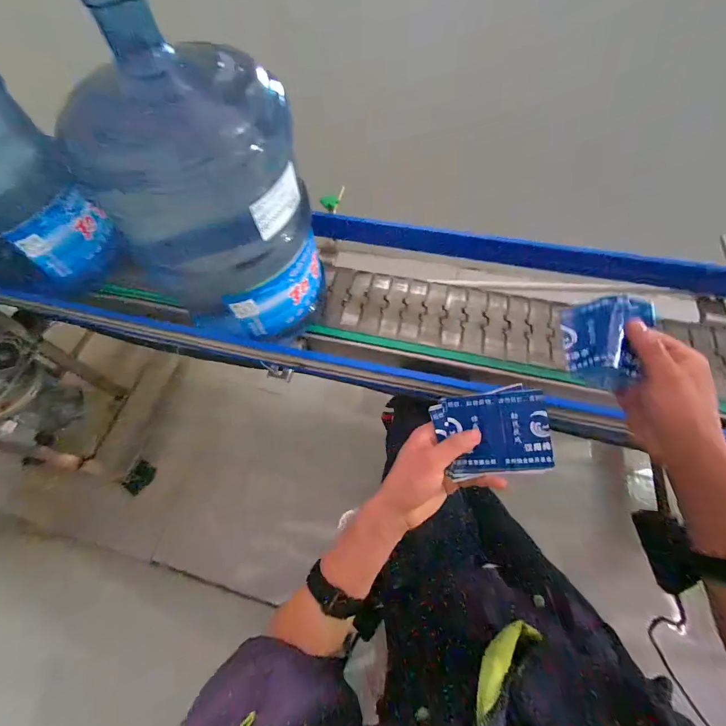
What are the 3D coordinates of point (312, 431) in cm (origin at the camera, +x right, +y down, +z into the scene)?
(-23.5, 31.5, 156.4)

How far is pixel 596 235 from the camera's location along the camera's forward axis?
96.5 cm

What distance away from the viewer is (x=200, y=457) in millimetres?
1420

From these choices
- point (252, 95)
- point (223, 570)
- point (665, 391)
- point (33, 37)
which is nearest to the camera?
point (665, 391)

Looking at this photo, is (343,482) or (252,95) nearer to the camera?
(252,95)

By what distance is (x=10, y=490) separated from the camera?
1137 millimetres

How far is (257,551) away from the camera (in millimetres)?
1406

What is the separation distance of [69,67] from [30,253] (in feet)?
1.193

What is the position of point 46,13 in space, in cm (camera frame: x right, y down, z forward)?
(-55.0, -60.5, 56.9)

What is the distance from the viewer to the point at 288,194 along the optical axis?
44.2 cm

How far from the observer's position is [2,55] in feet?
1.814

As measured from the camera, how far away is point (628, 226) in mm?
895

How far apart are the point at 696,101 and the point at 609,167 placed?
177mm

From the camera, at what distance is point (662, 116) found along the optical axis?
31.19 inches

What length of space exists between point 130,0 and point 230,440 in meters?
1.407

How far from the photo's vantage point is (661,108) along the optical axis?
0.788m

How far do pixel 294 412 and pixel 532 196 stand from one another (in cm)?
123.6

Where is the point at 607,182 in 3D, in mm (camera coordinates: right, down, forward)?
(639, -473, 909)

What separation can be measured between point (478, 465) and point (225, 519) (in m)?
1.375

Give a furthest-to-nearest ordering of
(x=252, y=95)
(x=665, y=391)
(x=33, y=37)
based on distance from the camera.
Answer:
(x=33, y=37)
(x=252, y=95)
(x=665, y=391)

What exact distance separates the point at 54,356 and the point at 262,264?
0.813m

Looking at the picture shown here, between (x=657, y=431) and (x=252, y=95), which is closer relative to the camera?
(x=657, y=431)
